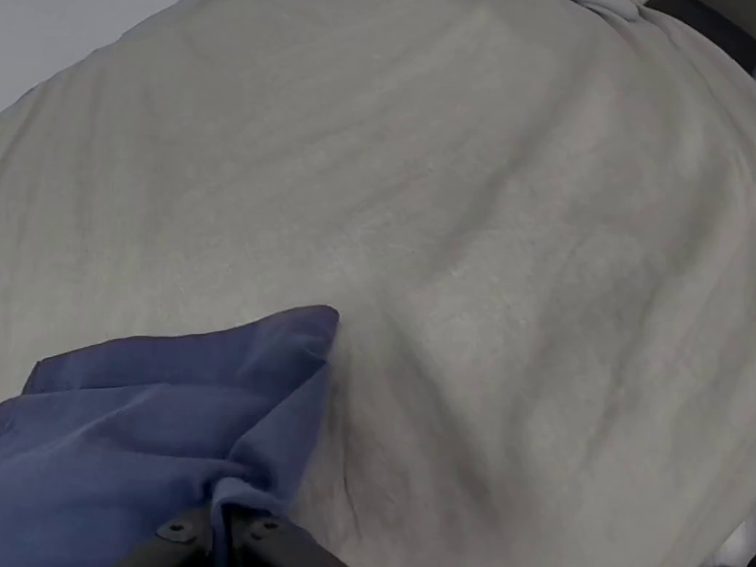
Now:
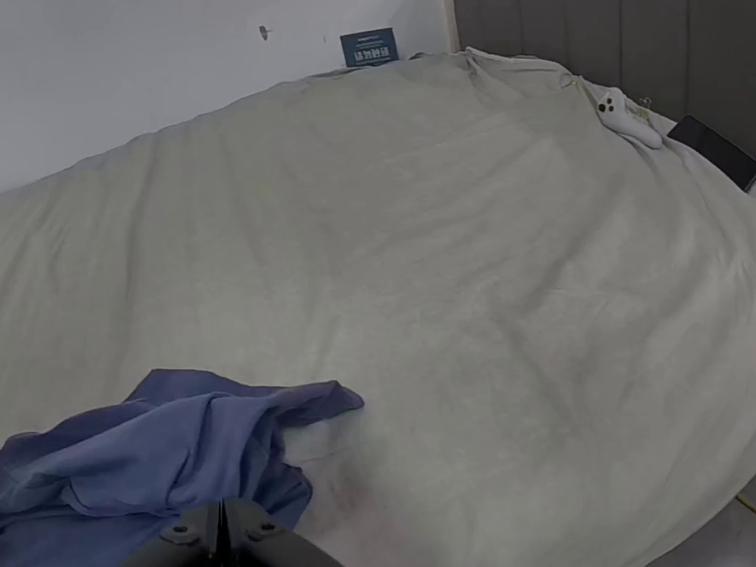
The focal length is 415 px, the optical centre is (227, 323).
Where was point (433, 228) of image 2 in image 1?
[305, 144]
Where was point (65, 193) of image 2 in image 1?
out of view
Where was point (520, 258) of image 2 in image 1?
[434, 177]
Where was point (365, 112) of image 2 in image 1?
[258, 11]
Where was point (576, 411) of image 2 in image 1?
[507, 468]
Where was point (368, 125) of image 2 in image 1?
[255, 25]
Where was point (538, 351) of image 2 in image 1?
[448, 347]
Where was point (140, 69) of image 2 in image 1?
[26, 14]
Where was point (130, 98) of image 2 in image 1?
[21, 47]
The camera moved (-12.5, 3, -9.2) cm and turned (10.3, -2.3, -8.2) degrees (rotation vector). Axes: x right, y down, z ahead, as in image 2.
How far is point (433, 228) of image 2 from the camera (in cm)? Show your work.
Same point in image 1: (305, 144)
Lens distortion: too large to triangulate
Depth by eye ≈ 37.0 cm
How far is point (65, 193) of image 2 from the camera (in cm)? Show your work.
Same point in image 1: out of view, so can't triangulate
Depth by eye ≈ 82.3 cm
